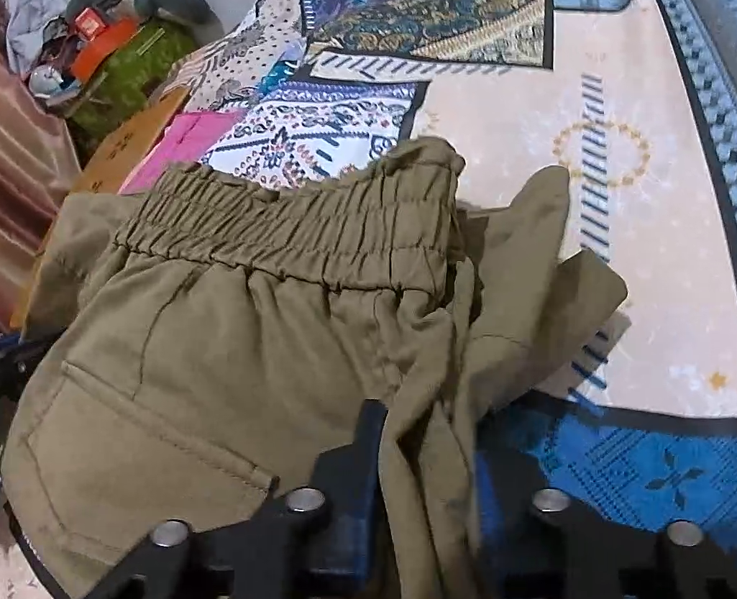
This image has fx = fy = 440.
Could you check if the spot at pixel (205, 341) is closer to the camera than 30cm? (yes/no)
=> yes
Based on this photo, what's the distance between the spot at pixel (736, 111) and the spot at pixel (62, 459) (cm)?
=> 36.0cm
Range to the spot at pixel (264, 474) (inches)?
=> 4.6in
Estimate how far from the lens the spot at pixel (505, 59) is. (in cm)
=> 25.6cm
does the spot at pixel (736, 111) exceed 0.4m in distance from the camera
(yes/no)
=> no
